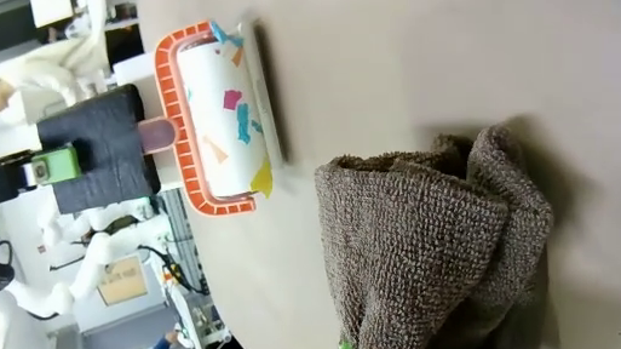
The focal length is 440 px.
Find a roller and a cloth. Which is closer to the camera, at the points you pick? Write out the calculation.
Roller: pixel (212, 89), depth: about 25.6 cm
Cloth: pixel (435, 234), depth: about 10.9 cm
Depths: 10.9 < 25.6
Closer: cloth
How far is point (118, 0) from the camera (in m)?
1.253
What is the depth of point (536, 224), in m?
0.106
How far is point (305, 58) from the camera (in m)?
0.238
